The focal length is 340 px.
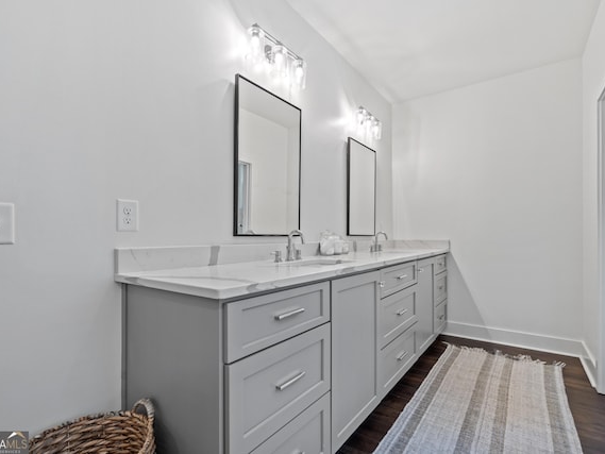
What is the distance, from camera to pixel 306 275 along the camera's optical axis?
3.89ft

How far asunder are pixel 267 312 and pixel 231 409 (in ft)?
0.92

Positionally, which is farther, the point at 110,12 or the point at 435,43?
the point at 435,43

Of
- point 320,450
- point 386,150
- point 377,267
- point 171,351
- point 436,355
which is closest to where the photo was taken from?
point 171,351

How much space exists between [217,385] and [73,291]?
1.90 ft

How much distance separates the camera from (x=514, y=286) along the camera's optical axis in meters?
2.88

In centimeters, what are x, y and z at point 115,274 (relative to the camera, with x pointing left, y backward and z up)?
(66, -118, -17)

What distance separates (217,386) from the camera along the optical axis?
0.91 metres

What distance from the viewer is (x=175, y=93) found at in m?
1.38

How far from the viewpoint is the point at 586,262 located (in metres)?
2.47

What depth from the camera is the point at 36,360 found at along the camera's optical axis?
1003 millimetres

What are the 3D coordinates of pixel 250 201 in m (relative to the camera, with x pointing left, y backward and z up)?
(0.27, -1.72, 0.13)

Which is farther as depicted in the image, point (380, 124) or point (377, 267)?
point (380, 124)

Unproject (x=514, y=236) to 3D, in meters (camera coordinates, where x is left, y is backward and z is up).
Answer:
(-1.79, -2.87, -0.08)

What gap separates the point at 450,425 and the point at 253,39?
2163 millimetres

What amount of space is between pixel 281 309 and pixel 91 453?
72 cm

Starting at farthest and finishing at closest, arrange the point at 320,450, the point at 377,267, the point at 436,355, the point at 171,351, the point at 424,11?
the point at 436,355
the point at 424,11
the point at 377,267
the point at 320,450
the point at 171,351

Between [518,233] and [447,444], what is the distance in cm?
200

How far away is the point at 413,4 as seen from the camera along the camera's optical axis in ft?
6.62

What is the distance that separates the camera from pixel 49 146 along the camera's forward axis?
1.03m

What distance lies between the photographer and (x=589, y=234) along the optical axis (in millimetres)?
2345

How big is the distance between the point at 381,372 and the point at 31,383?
1.48 m

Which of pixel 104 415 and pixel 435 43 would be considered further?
pixel 435 43
